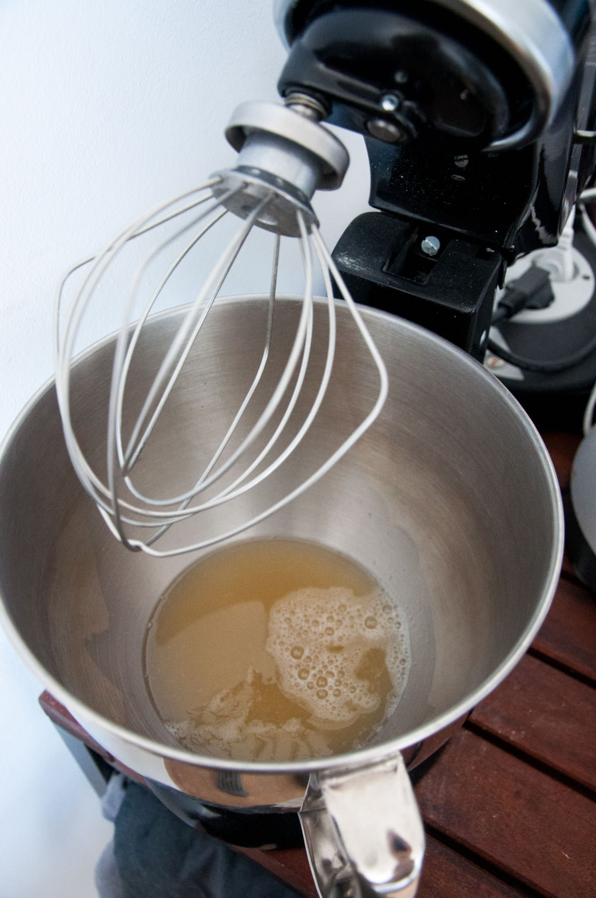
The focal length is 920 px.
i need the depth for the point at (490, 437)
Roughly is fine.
Roughly 0.35 meters

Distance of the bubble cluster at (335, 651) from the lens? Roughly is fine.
Roughly 0.39 meters

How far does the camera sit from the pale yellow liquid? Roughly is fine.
Roughly 0.39 meters

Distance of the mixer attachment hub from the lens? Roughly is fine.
Roughly 0.26 meters

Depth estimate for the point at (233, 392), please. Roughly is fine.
Roughly 0.40 meters

